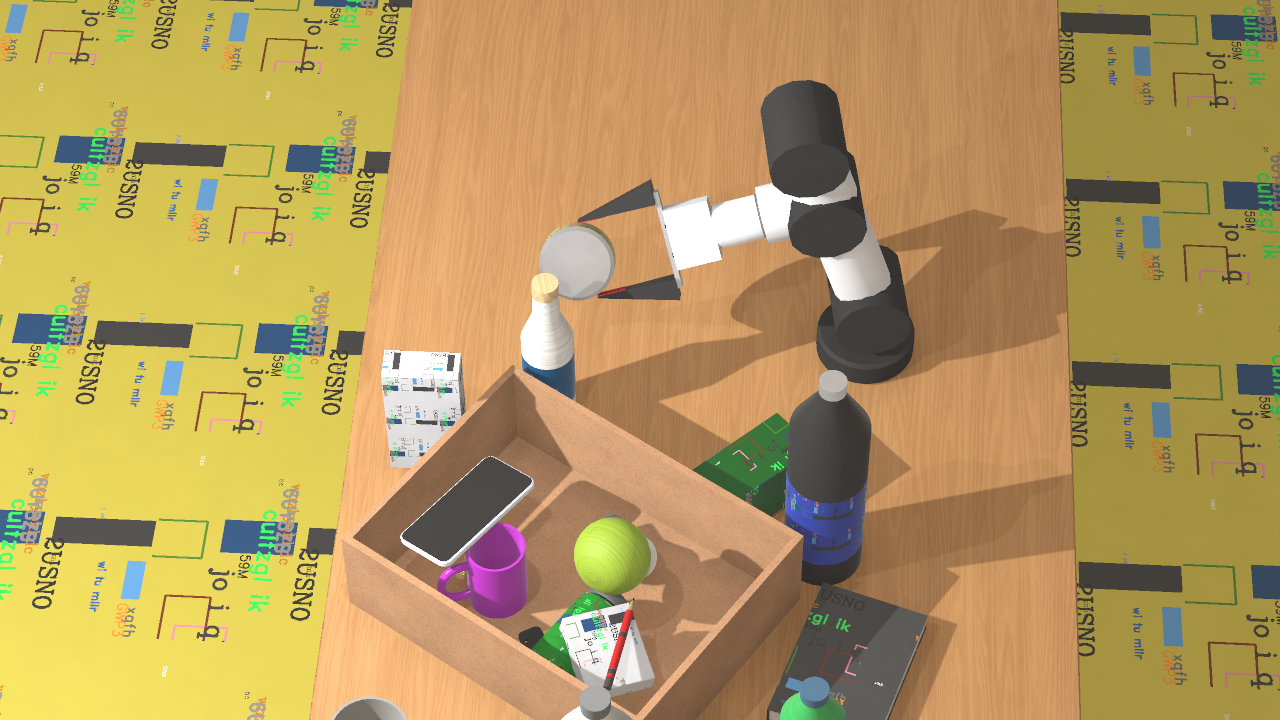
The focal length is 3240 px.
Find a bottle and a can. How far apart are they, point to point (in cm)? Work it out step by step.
Bottle: at (548, 339), depth ≈ 362.0 cm
Can: at (578, 260), depth ≈ 363.0 cm
Gap in the image plane ≈ 9.5 cm
Depth gap = 363.0 - 362.0 = 1.0 cm
Distance = sqrt(gap in the image plane^2 + depth gap^2) = sqrt(9.5^2 + 1.0^2) = 9.6 cm
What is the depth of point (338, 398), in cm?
473.1
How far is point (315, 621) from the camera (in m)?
4.485
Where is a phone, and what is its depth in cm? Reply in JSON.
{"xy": [467, 511], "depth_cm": 354.7}
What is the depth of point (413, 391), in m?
3.595
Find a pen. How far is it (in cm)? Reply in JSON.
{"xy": [619, 647], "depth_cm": 344.1}
